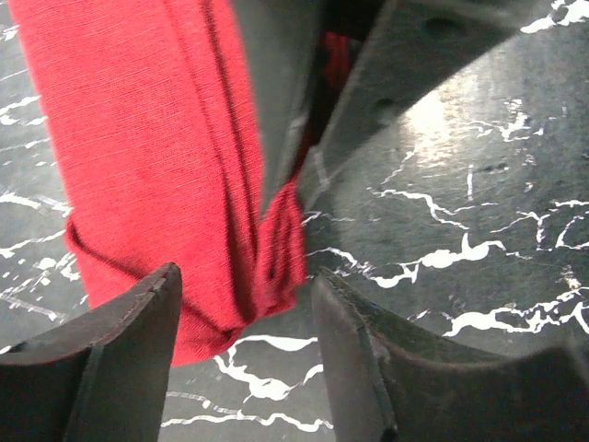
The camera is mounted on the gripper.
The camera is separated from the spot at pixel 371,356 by 8.1cm.
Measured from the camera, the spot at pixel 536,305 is 19.4cm away.
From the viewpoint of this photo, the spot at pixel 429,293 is 19.8cm away.
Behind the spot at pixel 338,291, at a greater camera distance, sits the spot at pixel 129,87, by 8.2cm.
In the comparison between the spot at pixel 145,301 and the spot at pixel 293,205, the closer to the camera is the spot at pixel 145,301.
